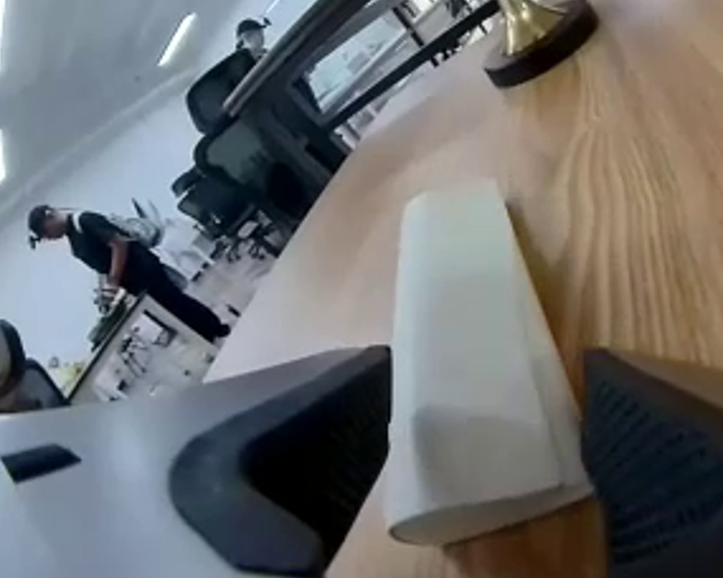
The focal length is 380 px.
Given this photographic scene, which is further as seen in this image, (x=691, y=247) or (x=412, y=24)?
(x=412, y=24)

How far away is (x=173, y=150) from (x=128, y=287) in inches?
131.67

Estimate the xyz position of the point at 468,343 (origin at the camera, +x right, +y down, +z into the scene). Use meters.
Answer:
(0.034, 0.019, 0.125)

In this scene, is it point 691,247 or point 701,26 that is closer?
point 691,247

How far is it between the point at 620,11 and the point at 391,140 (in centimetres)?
32.4

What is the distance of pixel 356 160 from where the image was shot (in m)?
0.554

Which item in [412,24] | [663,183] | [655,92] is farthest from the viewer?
[412,24]

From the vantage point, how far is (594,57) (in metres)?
0.220

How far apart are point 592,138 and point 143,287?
9.254 feet

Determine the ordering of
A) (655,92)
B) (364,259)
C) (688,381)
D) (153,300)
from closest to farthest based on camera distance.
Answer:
1. (688,381)
2. (655,92)
3. (364,259)
4. (153,300)

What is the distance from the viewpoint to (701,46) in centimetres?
13.3

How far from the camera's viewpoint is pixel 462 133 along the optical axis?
0.320 meters

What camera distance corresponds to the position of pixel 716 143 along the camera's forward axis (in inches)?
4.22

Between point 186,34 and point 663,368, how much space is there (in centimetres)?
610.2

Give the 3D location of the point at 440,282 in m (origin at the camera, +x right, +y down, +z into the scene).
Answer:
(0.028, -0.002, 0.141)

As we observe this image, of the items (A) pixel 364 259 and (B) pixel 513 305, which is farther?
(A) pixel 364 259

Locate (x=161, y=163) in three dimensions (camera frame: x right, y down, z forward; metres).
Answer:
(-2.808, -1.537, 5.056)

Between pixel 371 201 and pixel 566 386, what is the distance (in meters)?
0.304

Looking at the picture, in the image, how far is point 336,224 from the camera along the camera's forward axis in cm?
42.2

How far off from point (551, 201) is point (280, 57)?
91.5cm

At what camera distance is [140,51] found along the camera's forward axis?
4484 mm

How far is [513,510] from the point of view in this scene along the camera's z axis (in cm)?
10.4

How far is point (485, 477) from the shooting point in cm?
10.3
